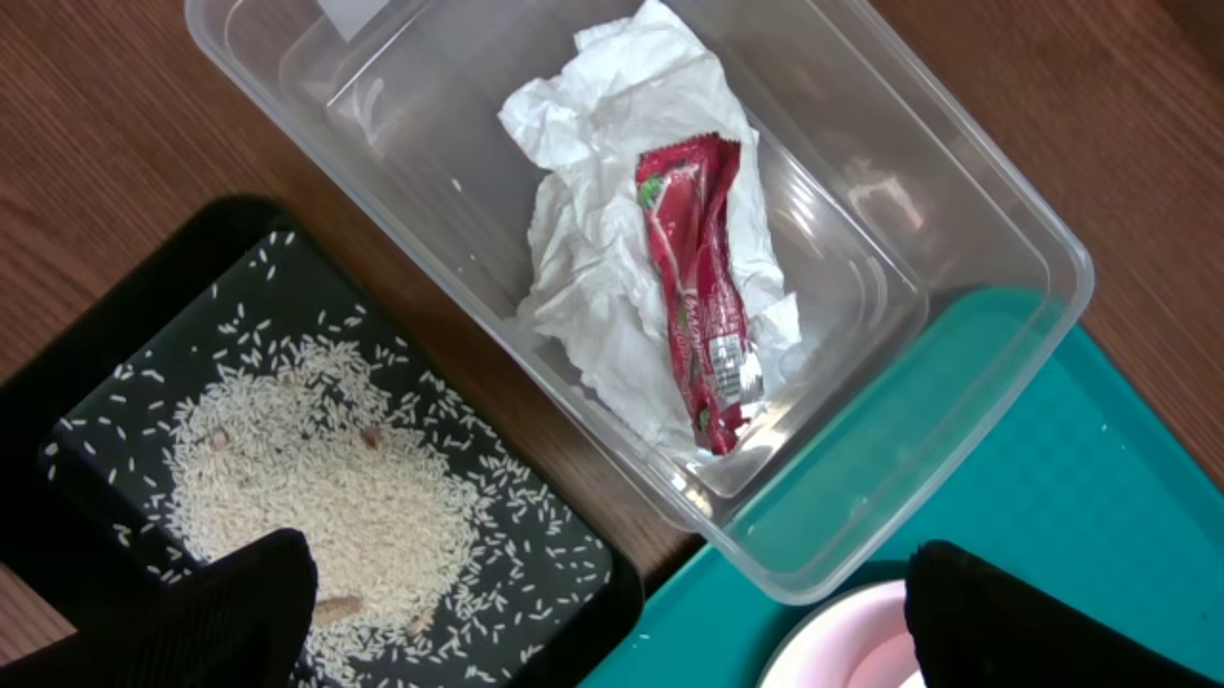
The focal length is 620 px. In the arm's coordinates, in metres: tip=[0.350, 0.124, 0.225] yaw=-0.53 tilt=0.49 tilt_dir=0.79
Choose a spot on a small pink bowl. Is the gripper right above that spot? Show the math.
Small pink bowl: pixel (848, 650)
Where the gripper would land: (553, 415)
Error right in the image ≈ 0.159 m
Error up in the image ≈ -0.126 m
Image right, in the arm's axes = (cos(yaw), sin(yaw)) = (cos(-0.53), sin(-0.53)) = (0.863, -0.506)
Image up, in the arm's axes = (-sin(yaw), cos(yaw)) = (0.506, 0.863)
Move = error right × image right + error up × image up = 0.159 × (0.863, -0.506) + (-0.126) × (0.506, 0.863) = (0.073, -0.189) m
Target = tip + move = (0.350, 0.124) + (0.073, -0.189) = (0.423, -0.065) m
Distance to move = √(0.073² + (-0.189)²) = 0.203 m
Lined up (within 0.02 m)? 0.203 ≥ 0.02, so no
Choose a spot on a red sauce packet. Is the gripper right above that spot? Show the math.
Red sauce packet: pixel (685, 171)
Where the gripper would land: (553, 415)
Error right in the image ≈ 0.054 m
Error up in the image ≈ 0.113 m
Image right, in the arm's axes = (cos(yaw), sin(yaw)) = (cos(-0.53), sin(-0.53)) = (0.863, -0.506)
Image up, in the arm's axes = (-sin(yaw), cos(yaw)) = (0.506, 0.863)
Move = error right × image right + error up × image up = 0.054 × (0.863, -0.506) + 0.113 × (0.506, 0.863) = (0.104, 0.070) m
Target = tip + move = (0.350, 0.124) + (0.104, 0.070) = (0.454, 0.194) m
Distance to move = √(0.104² + 0.070²) = 0.125 m
Lined up (within 0.02 m)? 0.125 ≥ 0.02, so no
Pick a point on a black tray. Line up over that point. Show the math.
Black tray: pixel (146, 331)
Where the gripper would land: (553, 415)
Error right in the image ≈ -0.197 m
Error up in the image ≈ 0.040 m
Image right, in the arm's axes = (cos(yaw), sin(yaw)) = (cos(-0.53), sin(-0.53)) = (0.863, -0.506)
Image up, in the arm's axes = (-sin(yaw), cos(yaw)) = (0.506, 0.863)
Move = error right × image right + error up × image up = -0.197 × (0.863, -0.506) + 0.040 × (0.506, 0.863) = (-0.150, 0.134) m
Target = tip + move = (0.350, 0.124) + (-0.150, 0.134) = (0.200, 0.258) m
Distance to move = √((-0.150)² + 0.134²) = 0.201 m
Lined up to begin with (within 0.02 m)? 0.201 ≥ 0.02, so no
